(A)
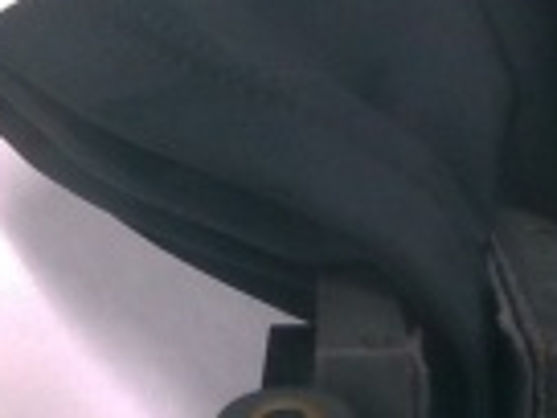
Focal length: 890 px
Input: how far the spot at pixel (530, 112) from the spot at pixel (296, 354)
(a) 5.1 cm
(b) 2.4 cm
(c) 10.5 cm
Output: (a) 5.1 cm
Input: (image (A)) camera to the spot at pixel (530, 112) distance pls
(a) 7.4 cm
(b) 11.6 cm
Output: (b) 11.6 cm
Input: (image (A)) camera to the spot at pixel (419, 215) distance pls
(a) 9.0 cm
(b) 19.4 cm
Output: (a) 9.0 cm
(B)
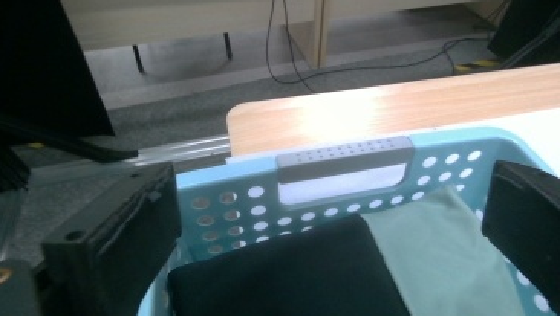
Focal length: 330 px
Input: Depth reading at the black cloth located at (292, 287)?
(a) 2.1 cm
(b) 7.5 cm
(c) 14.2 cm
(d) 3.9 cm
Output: (c) 14.2 cm
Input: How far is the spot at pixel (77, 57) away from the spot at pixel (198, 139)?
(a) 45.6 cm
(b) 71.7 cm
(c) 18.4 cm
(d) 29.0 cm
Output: (a) 45.6 cm
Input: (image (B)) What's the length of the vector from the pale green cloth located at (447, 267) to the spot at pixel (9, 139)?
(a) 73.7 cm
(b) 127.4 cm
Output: (b) 127.4 cm
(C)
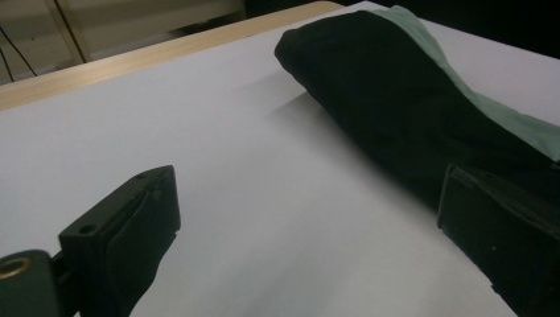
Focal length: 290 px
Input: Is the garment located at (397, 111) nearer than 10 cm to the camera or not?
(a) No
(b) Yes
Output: (a) No
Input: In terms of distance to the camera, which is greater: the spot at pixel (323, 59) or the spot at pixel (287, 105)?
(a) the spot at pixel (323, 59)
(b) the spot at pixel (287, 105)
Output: (b) the spot at pixel (287, 105)
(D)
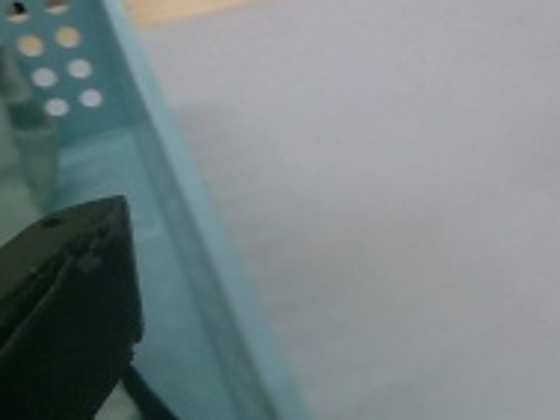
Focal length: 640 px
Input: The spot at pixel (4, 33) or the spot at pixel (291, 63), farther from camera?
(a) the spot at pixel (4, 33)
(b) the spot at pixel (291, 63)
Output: (b) the spot at pixel (291, 63)
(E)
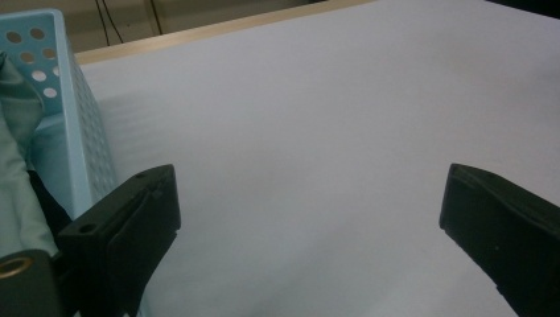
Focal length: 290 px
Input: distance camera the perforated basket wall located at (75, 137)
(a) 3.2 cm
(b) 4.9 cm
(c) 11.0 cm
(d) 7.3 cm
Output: (c) 11.0 cm
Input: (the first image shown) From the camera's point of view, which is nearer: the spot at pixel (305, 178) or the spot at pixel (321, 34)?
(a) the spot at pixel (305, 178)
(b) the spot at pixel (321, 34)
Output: (a) the spot at pixel (305, 178)
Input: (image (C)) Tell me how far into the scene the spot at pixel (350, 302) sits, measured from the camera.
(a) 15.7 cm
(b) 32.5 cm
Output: (a) 15.7 cm
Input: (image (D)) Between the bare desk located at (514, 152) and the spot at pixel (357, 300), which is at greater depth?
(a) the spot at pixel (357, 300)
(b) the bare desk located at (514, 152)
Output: (b) the bare desk located at (514, 152)
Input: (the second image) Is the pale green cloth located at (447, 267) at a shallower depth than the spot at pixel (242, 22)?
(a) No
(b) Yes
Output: (b) Yes
